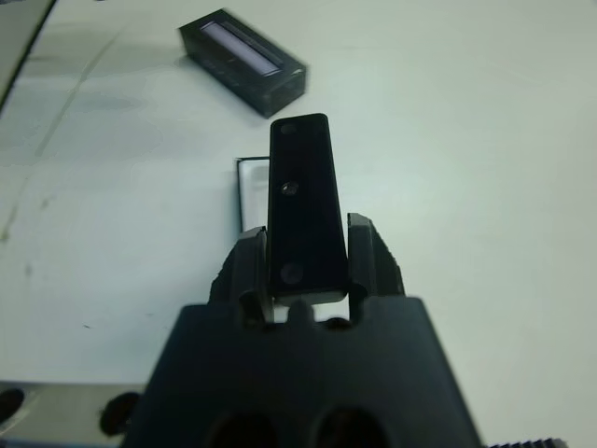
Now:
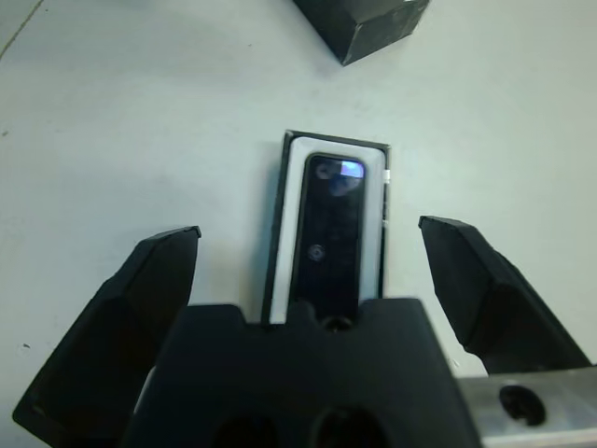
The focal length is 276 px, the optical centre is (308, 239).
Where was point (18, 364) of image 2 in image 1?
[77, 342]
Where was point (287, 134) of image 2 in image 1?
[236, 160]
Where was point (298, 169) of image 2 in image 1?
[248, 182]
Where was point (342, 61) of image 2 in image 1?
[265, 115]
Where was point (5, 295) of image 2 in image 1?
[63, 299]
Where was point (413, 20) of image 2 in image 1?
[302, 85]
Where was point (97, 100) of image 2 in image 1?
[110, 168]
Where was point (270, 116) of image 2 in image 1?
[225, 157]
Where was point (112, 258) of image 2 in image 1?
[136, 260]
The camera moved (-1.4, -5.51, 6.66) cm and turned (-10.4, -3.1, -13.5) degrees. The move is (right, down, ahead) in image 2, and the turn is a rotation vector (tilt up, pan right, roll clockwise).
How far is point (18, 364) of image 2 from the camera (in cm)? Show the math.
Match in image 1: (77, 342)
Lens distortion: too large to triangulate
Depth by eye ≈ 11.3 cm
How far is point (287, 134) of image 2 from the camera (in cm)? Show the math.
Match in image 1: (236, 160)
Lens distortion: small
With the camera's turn undone = (236, 160) rotated by (10.4, 3.1, 13.5) degrees = (275, 89)
Disparity in y = 89 - 134 = -45 px
Pixels from centre = 89 - 239 = -150 px
Depth = (focal length * move down - pixels from centre * move ahead) / disparity = (276 * (-5.51) - (-150) * 6.66) / (-45) = (-1520.76 - (-999)) / (-45) = -521.76 / (-45) = 11.6 cm
